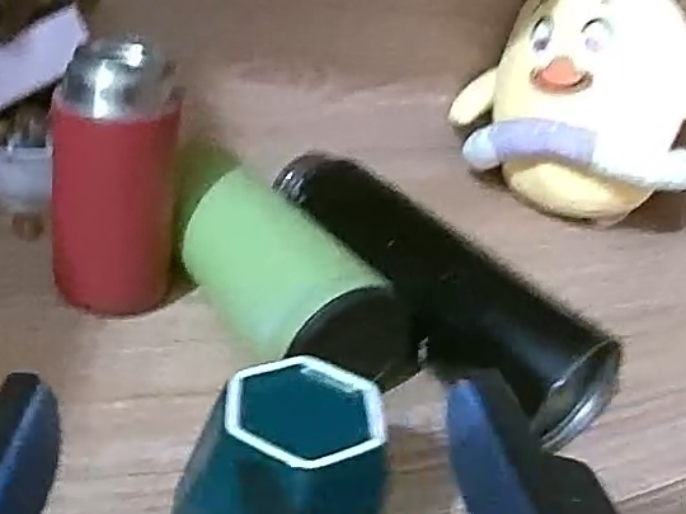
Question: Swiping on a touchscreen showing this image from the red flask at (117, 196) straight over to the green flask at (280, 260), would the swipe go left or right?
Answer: right

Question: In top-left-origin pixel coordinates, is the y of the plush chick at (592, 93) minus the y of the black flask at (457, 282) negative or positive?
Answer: negative

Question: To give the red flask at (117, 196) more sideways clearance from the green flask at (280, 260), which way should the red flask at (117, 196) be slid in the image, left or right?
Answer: left

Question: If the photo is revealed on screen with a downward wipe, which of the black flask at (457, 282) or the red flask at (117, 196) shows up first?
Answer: the red flask

